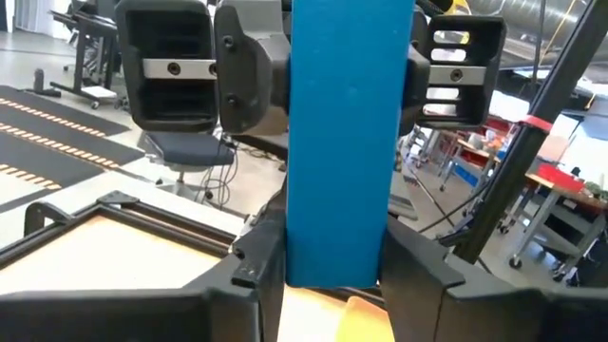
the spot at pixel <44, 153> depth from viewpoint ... 241cm
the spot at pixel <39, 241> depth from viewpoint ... 50cm
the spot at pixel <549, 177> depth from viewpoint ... 326cm
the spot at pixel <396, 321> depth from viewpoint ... 9cm
